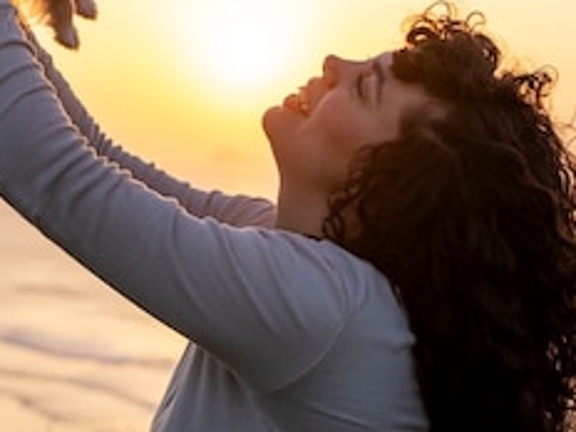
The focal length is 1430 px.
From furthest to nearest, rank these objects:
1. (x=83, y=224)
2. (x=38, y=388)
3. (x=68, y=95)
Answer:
(x=38, y=388)
(x=68, y=95)
(x=83, y=224)

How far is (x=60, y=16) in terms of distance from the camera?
308 centimetres

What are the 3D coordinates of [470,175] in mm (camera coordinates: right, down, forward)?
(271, -62, 2143)

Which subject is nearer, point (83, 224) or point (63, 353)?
point (83, 224)

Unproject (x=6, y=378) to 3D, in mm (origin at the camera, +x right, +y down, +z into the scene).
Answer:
(-2799, 1614, 14156)

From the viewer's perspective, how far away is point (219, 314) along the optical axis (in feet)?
6.28

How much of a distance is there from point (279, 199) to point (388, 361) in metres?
0.40

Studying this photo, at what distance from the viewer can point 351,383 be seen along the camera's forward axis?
6.77ft

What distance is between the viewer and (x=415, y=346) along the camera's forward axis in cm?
212

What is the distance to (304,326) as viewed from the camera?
6.46ft

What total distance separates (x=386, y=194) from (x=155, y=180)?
2.91ft

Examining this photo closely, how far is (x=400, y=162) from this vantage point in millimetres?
2154

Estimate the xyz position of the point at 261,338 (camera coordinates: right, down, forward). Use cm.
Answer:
(-4, 17, 195)

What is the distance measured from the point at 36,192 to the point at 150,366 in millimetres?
13625

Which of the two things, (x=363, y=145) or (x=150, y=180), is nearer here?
(x=363, y=145)

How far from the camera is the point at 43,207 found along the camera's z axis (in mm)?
1915

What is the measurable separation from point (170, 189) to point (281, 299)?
39.8 inches

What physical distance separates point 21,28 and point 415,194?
630mm

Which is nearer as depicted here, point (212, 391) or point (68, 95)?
point (212, 391)

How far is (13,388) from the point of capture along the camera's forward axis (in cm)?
1369

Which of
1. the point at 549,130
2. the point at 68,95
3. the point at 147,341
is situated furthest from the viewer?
the point at 147,341

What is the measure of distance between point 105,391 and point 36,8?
11.1 metres

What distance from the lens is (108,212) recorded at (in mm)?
1908
